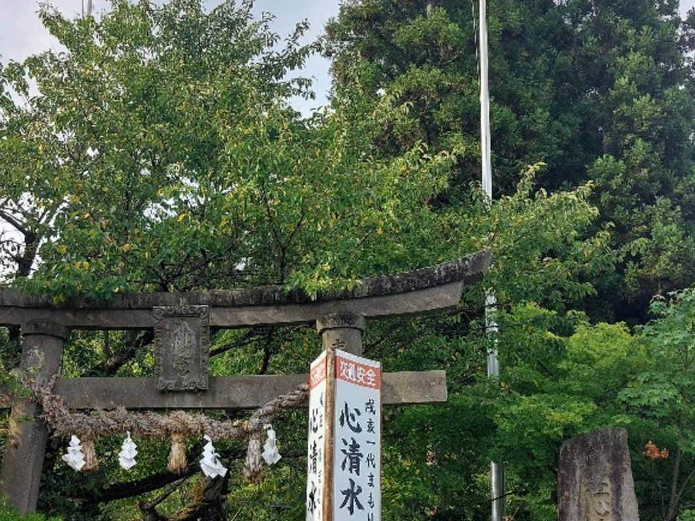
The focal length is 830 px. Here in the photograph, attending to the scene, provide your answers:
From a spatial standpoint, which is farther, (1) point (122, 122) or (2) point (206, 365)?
(1) point (122, 122)

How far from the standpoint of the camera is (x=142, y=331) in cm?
957

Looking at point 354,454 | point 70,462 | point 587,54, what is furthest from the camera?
point 587,54

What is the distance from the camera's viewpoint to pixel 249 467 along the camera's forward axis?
7903 mm

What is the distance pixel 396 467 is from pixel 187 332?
130 inches

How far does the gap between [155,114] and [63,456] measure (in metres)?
4.37

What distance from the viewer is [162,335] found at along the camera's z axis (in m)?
8.17

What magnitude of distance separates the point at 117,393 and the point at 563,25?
20663 mm

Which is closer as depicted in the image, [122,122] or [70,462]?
[70,462]

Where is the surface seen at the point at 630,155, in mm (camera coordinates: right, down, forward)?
(7036, -2596, 20713)

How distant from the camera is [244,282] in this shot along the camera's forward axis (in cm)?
976

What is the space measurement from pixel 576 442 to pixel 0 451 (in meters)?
6.45

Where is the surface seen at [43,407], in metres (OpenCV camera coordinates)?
(-2.90, 1.40, 7.94)

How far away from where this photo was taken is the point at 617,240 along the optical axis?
20086mm

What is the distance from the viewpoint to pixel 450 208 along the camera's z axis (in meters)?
11.7

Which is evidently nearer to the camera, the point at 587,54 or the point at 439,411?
the point at 439,411

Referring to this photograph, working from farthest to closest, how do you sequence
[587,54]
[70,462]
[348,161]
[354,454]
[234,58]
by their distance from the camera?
[587,54], [234,58], [348,161], [70,462], [354,454]

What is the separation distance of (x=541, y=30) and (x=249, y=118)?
17343 millimetres

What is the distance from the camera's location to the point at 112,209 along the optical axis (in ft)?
30.2

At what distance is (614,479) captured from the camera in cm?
871

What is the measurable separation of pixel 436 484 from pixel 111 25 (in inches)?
286

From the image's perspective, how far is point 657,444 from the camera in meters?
9.78

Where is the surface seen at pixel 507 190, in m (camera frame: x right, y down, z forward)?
(4.02, -1.76, 20.94)
